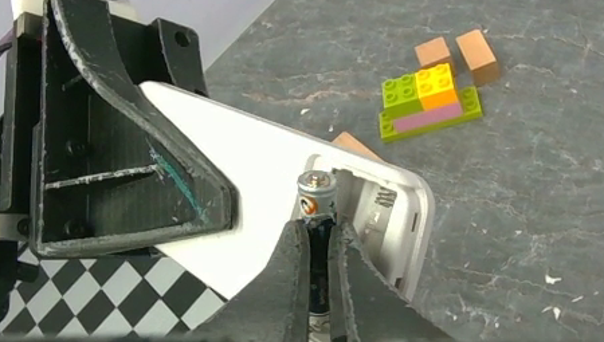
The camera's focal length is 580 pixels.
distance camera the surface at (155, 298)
543 millimeters.

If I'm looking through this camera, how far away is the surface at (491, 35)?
575 millimeters.

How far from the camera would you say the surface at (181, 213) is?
180 millimeters.

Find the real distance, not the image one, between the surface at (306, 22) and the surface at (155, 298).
378 millimeters.

